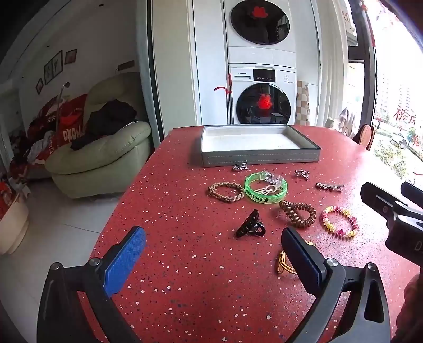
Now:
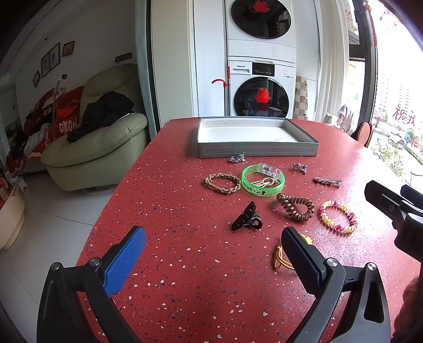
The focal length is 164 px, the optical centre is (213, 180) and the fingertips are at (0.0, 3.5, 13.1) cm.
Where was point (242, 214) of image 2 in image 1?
[246, 222]
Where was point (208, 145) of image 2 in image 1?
[212, 154]
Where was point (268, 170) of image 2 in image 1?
[271, 178]
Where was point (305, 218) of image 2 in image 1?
[307, 224]
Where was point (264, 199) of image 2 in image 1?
[267, 207]
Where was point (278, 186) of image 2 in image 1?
[281, 193]
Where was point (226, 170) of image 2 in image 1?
[230, 178]
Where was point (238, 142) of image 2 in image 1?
[241, 150]
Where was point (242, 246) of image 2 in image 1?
[246, 252]
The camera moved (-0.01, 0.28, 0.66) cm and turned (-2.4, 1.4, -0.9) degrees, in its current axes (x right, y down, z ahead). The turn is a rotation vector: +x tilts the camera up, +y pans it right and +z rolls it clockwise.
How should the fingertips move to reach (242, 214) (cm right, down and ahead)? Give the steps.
Match in image 1: (246, 222)
Lens distortion: small
With the camera's turn undone = (246, 222) rotated by (2.4, -1.4, 0.9) degrees = (241, 215)
Shift in x = 241 - 242 = -1 px, too small to triangulate
Estimated depth ≈ 19.6 cm
Right of the camera ≈ 3.6 cm
Down from the camera ≈ 4.2 cm
From the fingertips = (right, down, depth) - fingertips = (3.6, 4.2, 19.6) - (0.0, 3.5, 13.1) = (3.6, 0.7, 6.5) cm
Between the fingers? no
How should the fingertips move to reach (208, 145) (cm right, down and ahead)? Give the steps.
Match in image 1: (212, 154)
Lens distortion: small
With the camera's turn undone = (212, 154) rotated by (2.4, -1.4, 0.9) degrees = (208, 147)
Shift in y = 147 - 145 = 2 px, too small to triangulate
Estimated depth ≈ 33.0 cm
Right of the camera = (x - centre x) · depth / focal length = (208 - 213) · 33.0 / 164 = -1.0 cm
Down from the camera = (y - centre y) · depth / focal length = (145 - 180) · 33.0 / 164 = -7.0 cm
From the fingertips = (right, down, depth) - fingertips = (-1.0, -7.0, 33.0) - (0.0, 3.5, 13.1) = (-1.0, -10.5, 19.9) cm
Between the fingers? no
